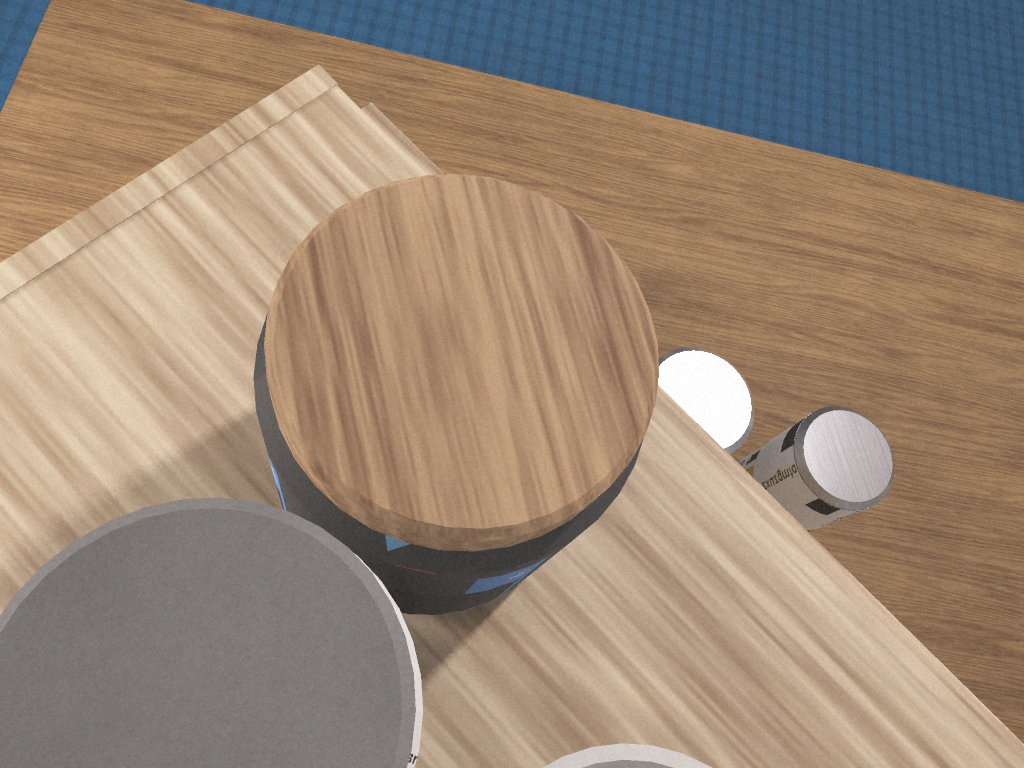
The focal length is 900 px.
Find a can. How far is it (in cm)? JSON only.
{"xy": [825, 466], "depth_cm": 53.9}
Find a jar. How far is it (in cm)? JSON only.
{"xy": [454, 383], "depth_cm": 18.0}
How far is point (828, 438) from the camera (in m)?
0.546
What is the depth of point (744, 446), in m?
0.670
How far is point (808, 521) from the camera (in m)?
0.571
